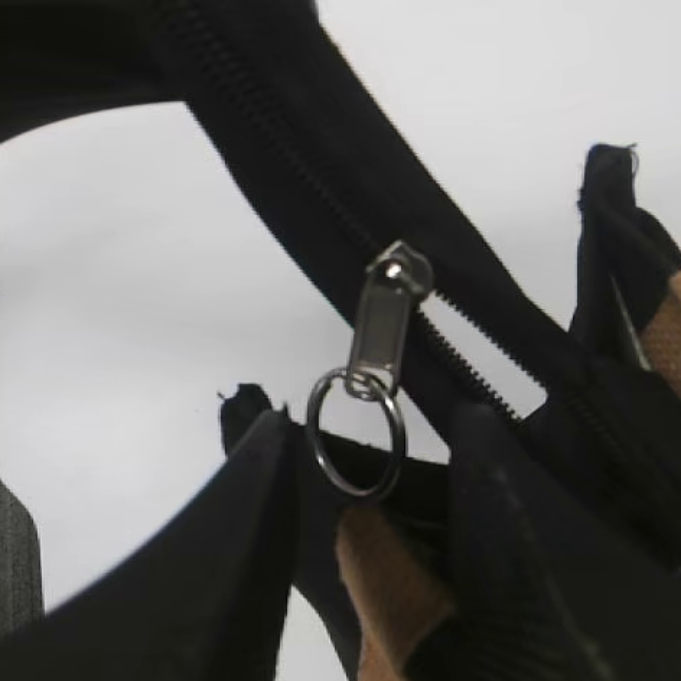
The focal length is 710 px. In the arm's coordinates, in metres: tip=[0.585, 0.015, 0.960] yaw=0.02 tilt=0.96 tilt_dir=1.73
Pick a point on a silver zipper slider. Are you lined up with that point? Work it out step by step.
Silver zipper slider: at (398, 284)
Going straight down, the gripper lands at: (461, 615)
Offset right in the picture: about 0.008 m (as if seen from straight overhead; perspective puts the point's pixel left of the landing spot)
Offset up in the picture: about 0.024 m
Picture right, in the arm's axes = (cos(yaw), sin(yaw)) = (cos(0.02), sin(0.02)) = (1.000, 0.020)
Picture up, in the arm's axes = (-sin(yaw), cos(yaw)) = (-0.020, 1.000)
Move = offset right * picture right + offset up * picture up = 0.008 * (1.000, 0.020) + 0.024 * (-0.020, 1.000) = (0.008, 0.024) m
Target = tip + move = (0.585, 0.015) + (0.008, 0.024) = (0.593, 0.039) m
Distance to move = sqrt(0.008^2 + 0.024^2) = 0.025 m
Lined up (within 0.02 m)? 0.025 >= 0.02, so no
